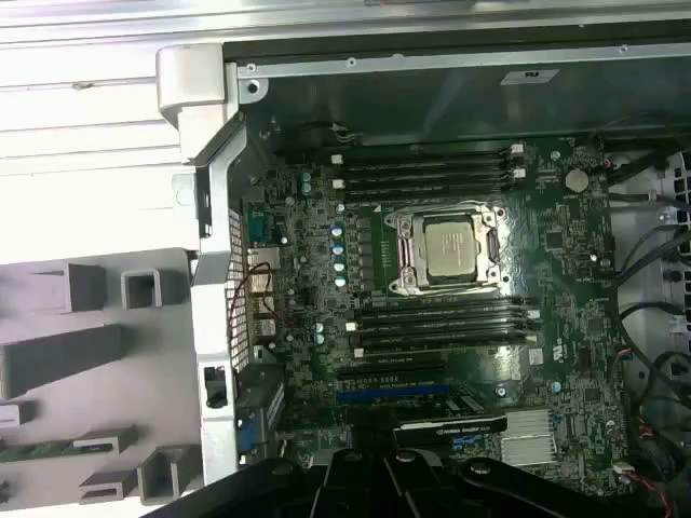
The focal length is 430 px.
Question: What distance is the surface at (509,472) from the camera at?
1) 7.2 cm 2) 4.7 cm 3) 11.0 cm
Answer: 3

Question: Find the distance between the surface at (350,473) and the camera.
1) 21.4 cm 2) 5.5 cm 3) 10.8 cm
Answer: 3

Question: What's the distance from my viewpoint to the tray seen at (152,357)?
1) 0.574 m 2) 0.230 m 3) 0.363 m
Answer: 3

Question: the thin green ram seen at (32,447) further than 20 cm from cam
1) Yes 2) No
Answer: 1

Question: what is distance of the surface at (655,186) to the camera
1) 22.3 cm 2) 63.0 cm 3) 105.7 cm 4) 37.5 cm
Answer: 4

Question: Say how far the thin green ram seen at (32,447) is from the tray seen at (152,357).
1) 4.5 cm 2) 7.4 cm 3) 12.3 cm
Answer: 3

